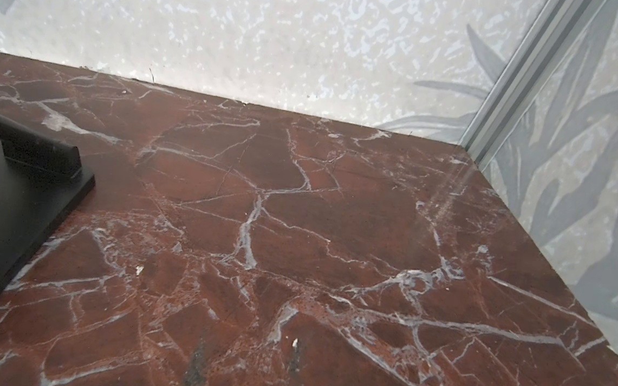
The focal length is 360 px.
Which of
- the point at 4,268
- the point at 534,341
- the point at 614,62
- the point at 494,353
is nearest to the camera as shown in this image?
the point at 4,268

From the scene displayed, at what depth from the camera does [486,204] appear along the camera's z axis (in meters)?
0.399

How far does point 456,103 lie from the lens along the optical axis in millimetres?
506

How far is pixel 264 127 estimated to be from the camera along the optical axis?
382 mm

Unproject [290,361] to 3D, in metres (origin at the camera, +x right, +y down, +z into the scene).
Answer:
(-0.011, 0.088, 0.195)

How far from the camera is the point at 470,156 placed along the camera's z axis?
0.518 metres

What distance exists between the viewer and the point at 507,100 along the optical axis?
1.588 ft

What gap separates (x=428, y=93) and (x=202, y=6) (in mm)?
285

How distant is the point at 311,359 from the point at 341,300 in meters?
0.049

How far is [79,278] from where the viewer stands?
7.48 inches

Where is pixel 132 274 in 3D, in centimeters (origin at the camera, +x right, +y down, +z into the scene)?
(-10.6, 4.5, 20.3)

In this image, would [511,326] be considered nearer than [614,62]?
Yes

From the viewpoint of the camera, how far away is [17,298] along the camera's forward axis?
0.556ft

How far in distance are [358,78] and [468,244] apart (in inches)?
9.04

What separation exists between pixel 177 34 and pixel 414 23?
0.261 metres

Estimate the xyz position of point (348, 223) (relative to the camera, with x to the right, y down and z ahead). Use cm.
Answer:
(3.0, 2.5, 30.7)

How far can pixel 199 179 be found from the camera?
0.949ft

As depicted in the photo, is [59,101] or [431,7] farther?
[431,7]

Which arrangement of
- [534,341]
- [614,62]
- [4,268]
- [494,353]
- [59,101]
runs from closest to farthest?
[4,268] < [494,353] < [534,341] < [59,101] < [614,62]

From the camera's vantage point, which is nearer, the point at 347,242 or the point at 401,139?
the point at 347,242

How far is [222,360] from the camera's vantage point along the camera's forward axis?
0.598 ft

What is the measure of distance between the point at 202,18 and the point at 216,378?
35.4cm

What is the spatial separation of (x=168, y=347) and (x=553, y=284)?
31.3 centimetres
